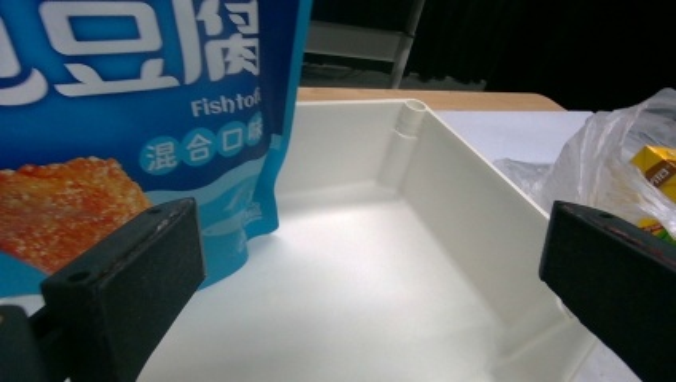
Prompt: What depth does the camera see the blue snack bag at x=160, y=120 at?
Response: 13.3 centimeters

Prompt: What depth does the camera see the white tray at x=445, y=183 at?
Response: 26.1 centimeters

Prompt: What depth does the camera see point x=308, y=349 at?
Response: 19.4 centimeters

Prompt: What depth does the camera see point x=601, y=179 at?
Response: 25.1 centimeters

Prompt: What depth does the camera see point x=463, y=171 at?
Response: 24.6 centimeters

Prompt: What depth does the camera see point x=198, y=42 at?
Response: 13.4 centimeters

